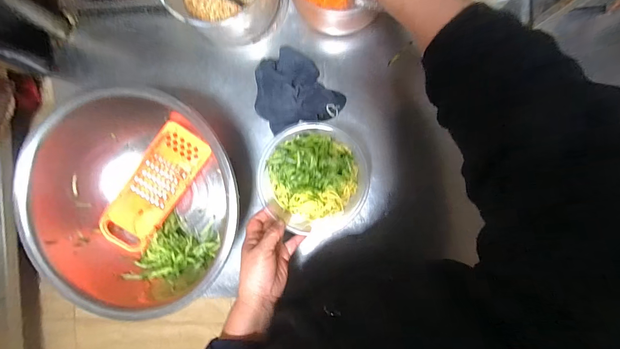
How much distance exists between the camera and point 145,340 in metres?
1.492

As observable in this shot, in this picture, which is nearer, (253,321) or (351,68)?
(253,321)

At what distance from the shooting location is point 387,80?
1.596 ft

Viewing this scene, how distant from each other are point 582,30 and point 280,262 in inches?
25.25

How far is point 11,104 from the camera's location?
4.222 feet

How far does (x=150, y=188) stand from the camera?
496 millimetres

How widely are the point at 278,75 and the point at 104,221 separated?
0.395m

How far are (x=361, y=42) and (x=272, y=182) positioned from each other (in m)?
0.279

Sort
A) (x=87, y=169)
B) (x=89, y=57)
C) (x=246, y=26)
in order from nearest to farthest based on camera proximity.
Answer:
(x=246, y=26) → (x=87, y=169) → (x=89, y=57)

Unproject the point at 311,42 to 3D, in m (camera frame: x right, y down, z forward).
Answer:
(0.003, -0.229, 0.497)

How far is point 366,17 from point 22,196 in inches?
23.58

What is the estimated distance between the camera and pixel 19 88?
4.243 ft

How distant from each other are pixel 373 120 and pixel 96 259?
537mm

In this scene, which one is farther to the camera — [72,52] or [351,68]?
[72,52]

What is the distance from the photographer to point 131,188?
19.50 inches

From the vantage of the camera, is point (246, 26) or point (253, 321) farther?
point (246, 26)

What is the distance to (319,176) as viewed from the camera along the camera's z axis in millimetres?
424

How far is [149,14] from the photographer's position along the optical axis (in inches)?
20.51

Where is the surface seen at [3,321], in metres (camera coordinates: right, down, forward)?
(-1.414, 0.676, 1.331)

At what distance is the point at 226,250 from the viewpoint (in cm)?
39.9

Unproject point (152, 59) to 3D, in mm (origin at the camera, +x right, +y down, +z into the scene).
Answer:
(-289, -213, 532)

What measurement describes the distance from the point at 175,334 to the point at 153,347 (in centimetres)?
11.7

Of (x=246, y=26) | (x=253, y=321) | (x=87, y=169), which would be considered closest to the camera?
(x=253, y=321)
